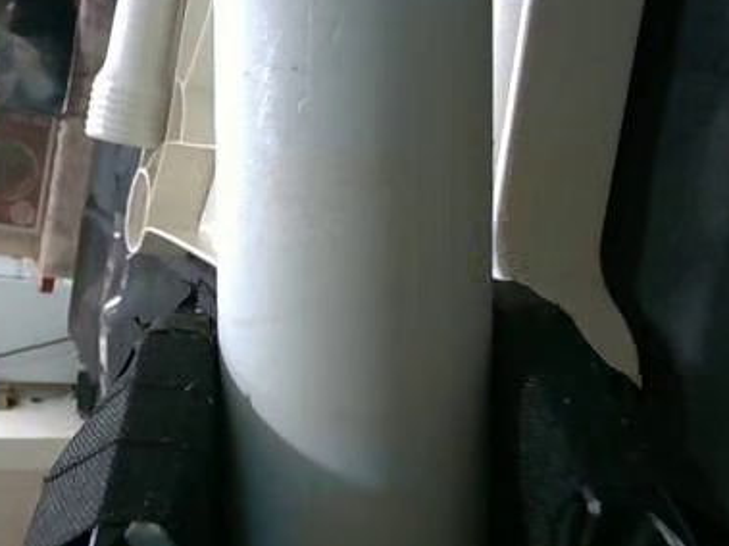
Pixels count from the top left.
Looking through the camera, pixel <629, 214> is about 19.5 cm away.
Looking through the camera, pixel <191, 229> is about 46.4 cm away.
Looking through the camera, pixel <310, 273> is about 7.1 cm away.
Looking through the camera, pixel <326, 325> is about 7.1 cm away.
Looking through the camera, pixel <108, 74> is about 43.9 cm away.
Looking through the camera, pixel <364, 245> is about 7.1 cm away.
